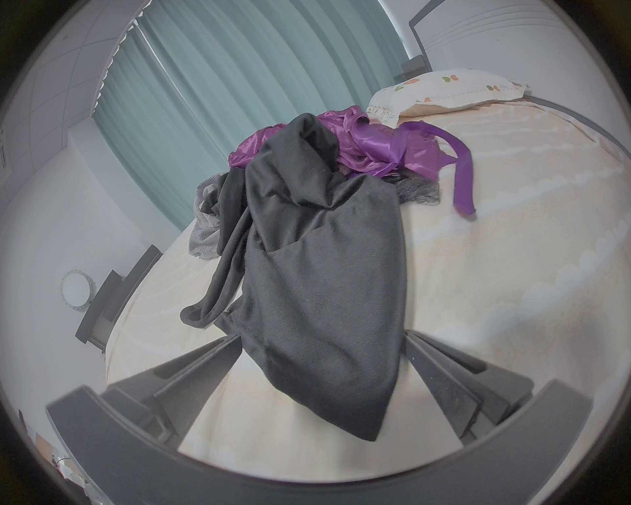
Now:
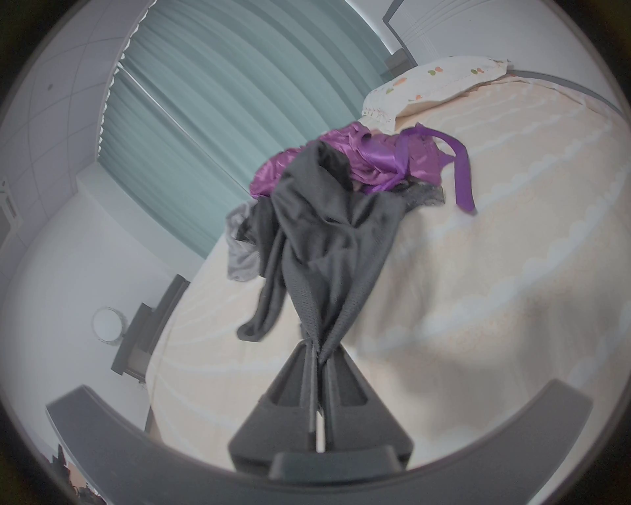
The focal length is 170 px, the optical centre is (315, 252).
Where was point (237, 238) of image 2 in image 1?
[203, 210]
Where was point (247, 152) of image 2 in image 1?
[242, 128]
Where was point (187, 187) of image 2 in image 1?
[174, 154]
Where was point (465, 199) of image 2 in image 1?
[463, 201]
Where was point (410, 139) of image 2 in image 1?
[411, 133]
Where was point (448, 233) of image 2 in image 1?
[440, 236]
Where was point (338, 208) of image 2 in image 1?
[316, 188]
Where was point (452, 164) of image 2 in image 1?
[452, 165]
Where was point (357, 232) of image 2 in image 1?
[334, 215]
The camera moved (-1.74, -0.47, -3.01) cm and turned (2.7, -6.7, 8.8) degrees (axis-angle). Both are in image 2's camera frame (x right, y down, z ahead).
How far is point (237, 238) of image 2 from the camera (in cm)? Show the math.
In image 1: (203, 210)
Lens distortion: too large to triangulate
Depth ≈ 30.2 cm
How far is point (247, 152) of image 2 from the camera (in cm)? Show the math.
In image 1: (242, 128)
Lens distortion: too large to triangulate
Depth ≈ 130.9 cm
